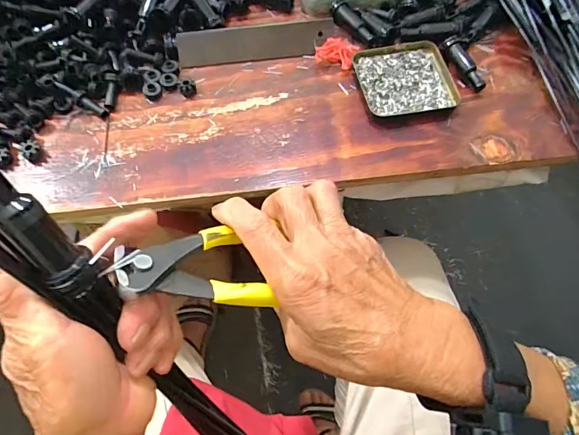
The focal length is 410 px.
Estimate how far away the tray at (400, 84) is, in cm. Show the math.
Endpoints: (359, 87), (450, 73)
Actual size ≈ 9.9 cm
Apparent size = √((450 − 359)² + (87 − 73)²) = 92 px
Distance = focal length × actual size ÷ apparent size = 410 × 9.9 ÷ 92 = 44.1 cm
